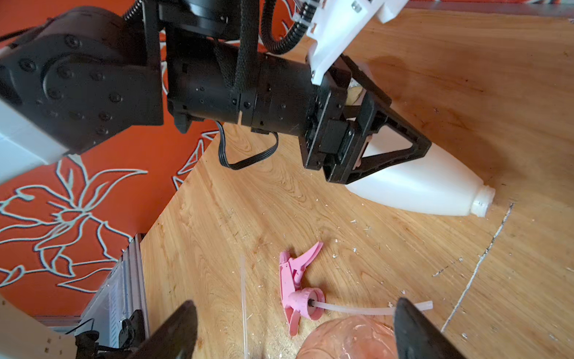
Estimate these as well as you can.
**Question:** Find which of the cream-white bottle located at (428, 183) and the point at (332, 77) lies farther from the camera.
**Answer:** the cream-white bottle located at (428, 183)

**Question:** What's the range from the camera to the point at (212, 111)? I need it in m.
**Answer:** ~0.188 m

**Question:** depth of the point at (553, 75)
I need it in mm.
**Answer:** ~227 mm

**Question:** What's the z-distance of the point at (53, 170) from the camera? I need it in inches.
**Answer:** ~20.9 in

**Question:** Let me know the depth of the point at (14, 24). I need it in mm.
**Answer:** ~412 mm

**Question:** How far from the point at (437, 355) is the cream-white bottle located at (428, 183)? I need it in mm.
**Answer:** ~164 mm

